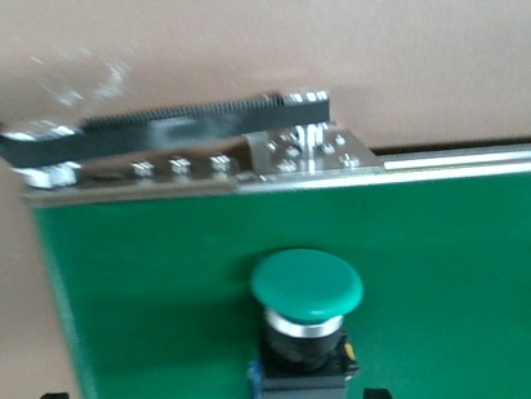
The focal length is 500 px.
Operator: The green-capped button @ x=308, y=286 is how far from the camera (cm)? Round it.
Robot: Estimated at 19 cm.
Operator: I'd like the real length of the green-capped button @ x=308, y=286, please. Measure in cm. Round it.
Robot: Roughly 4 cm at its longest.
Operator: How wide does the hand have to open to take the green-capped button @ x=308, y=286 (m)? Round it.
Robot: I'd put it at 0.03 m.
